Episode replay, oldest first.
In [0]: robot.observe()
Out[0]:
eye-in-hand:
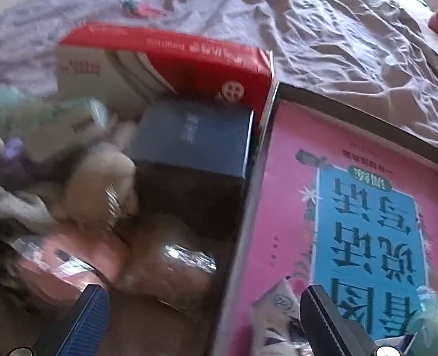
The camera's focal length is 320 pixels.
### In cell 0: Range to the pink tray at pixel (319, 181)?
Somewhere near 27.2 centimeters.

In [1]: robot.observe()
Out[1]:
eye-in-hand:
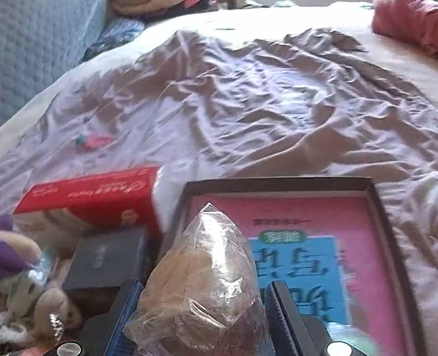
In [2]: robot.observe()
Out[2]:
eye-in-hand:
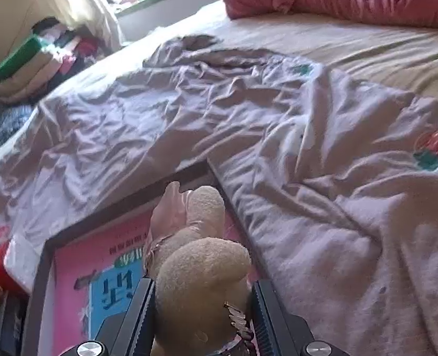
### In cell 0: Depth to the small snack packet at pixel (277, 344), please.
Depth: 15.2 centimeters.

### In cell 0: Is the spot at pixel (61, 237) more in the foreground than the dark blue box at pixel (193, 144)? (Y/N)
Y

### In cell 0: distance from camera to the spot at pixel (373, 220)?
25.5 centimeters, roughly.

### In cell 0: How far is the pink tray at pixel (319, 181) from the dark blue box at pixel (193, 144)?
Just about 12.7 centimeters.

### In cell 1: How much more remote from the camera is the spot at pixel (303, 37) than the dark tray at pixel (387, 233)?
Close to 53.9 centimeters.

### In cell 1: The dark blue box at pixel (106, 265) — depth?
I'd say 26.6 centimeters.

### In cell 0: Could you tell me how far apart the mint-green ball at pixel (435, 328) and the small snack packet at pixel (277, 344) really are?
About 10.6 centimeters, straight-line.

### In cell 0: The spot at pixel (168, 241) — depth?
17.8 centimeters.

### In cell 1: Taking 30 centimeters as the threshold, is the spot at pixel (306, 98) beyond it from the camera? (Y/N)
Y

